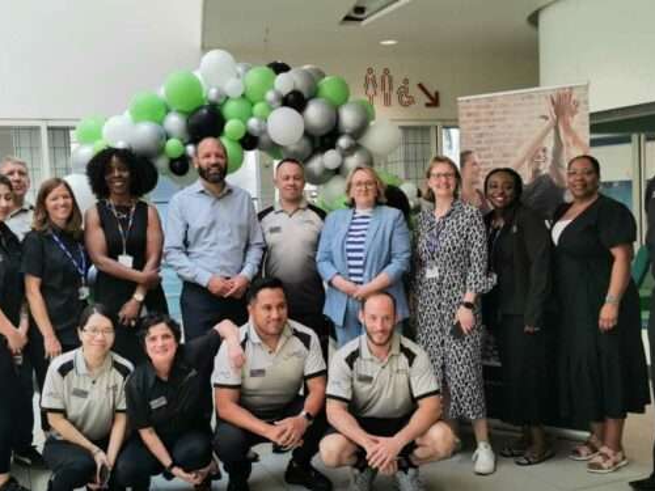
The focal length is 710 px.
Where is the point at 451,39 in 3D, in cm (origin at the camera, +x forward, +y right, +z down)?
(681, 117, -195)

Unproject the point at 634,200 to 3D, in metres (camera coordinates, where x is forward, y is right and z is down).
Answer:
(5.95, 2.51, -0.36)

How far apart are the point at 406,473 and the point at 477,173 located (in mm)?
1952

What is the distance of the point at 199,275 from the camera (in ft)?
10.6

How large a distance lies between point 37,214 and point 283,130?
1.44m

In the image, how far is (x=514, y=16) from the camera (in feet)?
19.9

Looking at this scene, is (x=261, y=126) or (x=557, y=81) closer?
(x=261, y=126)

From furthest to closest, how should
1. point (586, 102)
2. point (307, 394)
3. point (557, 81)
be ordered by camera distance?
point (557, 81), point (586, 102), point (307, 394)

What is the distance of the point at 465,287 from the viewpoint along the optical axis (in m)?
3.33

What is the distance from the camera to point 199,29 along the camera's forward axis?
6256 mm

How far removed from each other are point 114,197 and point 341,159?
145 cm

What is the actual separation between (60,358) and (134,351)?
0.46m

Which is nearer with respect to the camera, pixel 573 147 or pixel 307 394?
pixel 307 394

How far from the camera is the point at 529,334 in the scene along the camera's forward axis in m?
3.38

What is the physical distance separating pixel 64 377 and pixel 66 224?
0.74m

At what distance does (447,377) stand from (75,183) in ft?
7.85

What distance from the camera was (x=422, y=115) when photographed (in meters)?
7.60

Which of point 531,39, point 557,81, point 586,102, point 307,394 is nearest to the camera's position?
point 307,394

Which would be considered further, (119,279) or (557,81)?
(557,81)

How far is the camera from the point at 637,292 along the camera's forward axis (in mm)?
3389

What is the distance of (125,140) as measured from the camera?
3971mm

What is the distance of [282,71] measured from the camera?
4253 mm

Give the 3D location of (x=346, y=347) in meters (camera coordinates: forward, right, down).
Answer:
(2.93, 0.08, 0.42)
